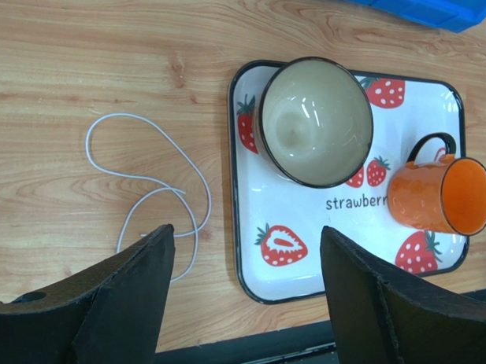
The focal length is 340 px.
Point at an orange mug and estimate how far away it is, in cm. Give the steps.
Position in the image: (440, 190)
Edge pixels: (419, 229), (469, 158)
Span in pixels = √((469 − 419)² + (229 − 158)²) = 87 px
Actual span ≈ 9.8 cm
Depth = focal length × actual span / span in pixels = 340 × 9.8 / 87 = 38.3 cm
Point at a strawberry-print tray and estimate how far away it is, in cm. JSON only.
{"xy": [282, 210], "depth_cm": 39.0}
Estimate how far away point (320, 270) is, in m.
0.407
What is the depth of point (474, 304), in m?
0.069
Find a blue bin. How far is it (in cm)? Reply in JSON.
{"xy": [457, 17], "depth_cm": 43.3}
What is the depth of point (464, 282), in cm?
50.1
